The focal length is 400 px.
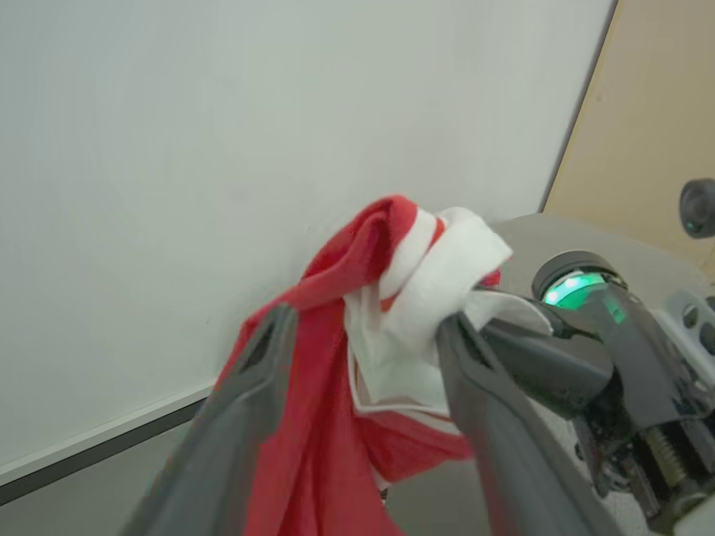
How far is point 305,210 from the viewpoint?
30.09 inches

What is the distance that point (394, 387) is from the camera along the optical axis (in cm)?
13.0

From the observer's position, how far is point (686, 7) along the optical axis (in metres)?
1.056

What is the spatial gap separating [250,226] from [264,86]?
0.724ft

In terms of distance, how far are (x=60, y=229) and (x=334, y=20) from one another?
1.675 ft

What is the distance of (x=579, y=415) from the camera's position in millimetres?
151

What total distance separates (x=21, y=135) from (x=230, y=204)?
276mm

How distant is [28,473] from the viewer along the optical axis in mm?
554

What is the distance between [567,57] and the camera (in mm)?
1341

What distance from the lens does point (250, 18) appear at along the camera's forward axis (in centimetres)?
55.9

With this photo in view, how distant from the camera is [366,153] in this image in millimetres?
822

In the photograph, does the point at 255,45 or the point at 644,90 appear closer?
the point at 255,45

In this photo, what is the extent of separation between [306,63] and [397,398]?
2.101 feet

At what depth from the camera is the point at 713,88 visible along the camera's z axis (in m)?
1.029

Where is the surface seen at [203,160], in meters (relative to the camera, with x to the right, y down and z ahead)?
(-0.222, -0.155, 0.585)

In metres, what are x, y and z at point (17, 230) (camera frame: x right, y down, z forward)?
(-0.392, -0.044, 0.451)

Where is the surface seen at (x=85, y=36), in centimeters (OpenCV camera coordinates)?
(-29.8, -25.5, 43.4)

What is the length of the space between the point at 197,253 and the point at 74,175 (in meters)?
0.200

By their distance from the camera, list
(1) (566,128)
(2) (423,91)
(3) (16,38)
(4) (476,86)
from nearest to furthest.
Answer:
(3) (16,38), (2) (423,91), (4) (476,86), (1) (566,128)

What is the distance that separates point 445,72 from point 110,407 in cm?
92.9

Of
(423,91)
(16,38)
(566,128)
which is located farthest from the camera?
(566,128)

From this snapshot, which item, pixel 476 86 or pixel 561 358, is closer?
pixel 561 358

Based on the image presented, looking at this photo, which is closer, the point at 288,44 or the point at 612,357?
the point at 612,357
